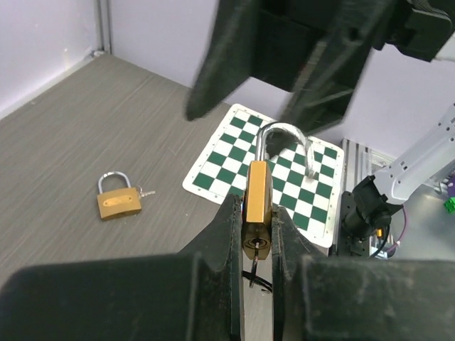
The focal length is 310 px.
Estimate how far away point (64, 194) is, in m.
0.543
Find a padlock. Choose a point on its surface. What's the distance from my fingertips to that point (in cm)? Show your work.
Where the fingertips would meet: pixel (261, 209), depth ≈ 14.9 cm
Padlock: pixel (120, 205), depth ≈ 54.4 cm
Forward = object depth - fingertip depth = 54.4 - 14.9 = 39.5 cm
Right of the fingertips ≈ -25.9 cm
Down from the fingertips ≈ 4.3 cm
Distance = sqrt(forward^2 + right^2 + down^2) = sqrt(39.5^2 + (-25.9)^2 + 4.3^2) = 47.4 cm
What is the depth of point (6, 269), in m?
0.443
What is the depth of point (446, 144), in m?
0.479
